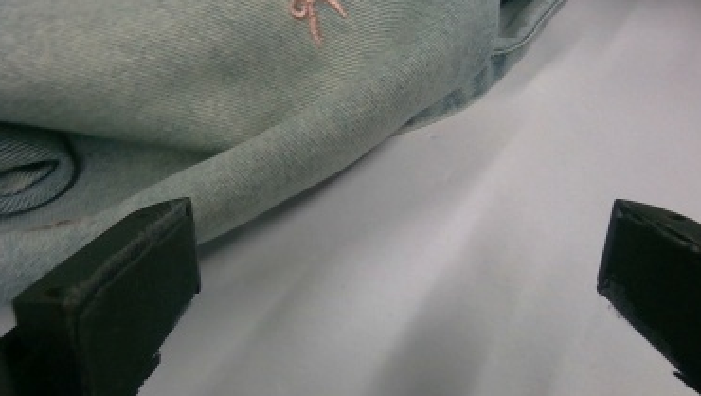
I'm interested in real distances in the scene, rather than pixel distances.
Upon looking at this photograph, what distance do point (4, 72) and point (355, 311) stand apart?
11.3 centimetres

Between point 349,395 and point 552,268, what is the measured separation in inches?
3.27

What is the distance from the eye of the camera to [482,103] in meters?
0.185

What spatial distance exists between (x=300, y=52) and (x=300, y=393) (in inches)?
4.14

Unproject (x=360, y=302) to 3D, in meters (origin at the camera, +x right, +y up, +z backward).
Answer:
(0.003, -0.033, -0.132)

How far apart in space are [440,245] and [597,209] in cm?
6.9

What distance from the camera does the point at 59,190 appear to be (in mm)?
132

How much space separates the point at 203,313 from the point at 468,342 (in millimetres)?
82

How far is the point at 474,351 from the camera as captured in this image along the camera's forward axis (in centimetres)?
12.7

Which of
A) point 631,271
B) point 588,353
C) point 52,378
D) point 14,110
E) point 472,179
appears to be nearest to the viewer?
point 52,378

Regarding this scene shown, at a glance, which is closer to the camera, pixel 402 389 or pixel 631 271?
pixel 631 271

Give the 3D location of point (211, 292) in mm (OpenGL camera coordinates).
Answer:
(-43, -29, -129)

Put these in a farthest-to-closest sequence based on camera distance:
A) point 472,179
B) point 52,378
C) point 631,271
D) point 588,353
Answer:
1. point 472,179
2. point 588,353
3. point 631,271
4. point 52,378

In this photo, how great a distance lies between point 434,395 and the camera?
120mm

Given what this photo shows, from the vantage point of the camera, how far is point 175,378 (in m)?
0.115

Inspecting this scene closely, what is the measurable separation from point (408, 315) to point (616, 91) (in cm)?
16.1

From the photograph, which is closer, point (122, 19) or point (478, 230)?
point (122, 19)

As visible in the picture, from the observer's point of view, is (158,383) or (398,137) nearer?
(158,383)

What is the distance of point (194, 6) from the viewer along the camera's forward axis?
119 mm

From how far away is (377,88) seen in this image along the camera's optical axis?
134mm

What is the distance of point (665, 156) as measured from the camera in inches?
7.07

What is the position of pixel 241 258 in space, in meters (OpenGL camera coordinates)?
(-0.035, -0.020, -0.135)

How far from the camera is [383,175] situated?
0.521 ft
